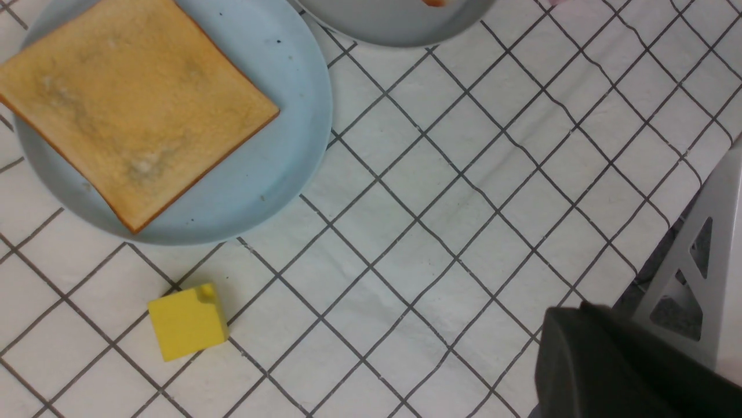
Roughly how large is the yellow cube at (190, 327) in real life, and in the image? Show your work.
Real size ≈ 3.5 cm
Endpoints: (179, 291), (198, 350)
Apparent size = √((198 − 179)² + (350 − 291)²) = 62 px
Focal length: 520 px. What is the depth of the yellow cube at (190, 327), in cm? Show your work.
Depth = focal length × real size ÷ apparent size = 520 × 3.5 ÷ 62 = 29.4 cm
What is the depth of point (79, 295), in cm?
31.6
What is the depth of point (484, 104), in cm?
39.1
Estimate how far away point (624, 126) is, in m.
0.415
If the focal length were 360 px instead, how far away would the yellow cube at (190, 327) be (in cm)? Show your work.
Depth = focal length × real size ÷ apparent size = 360 × 3.5 ÷ 62 = 20.3 cm
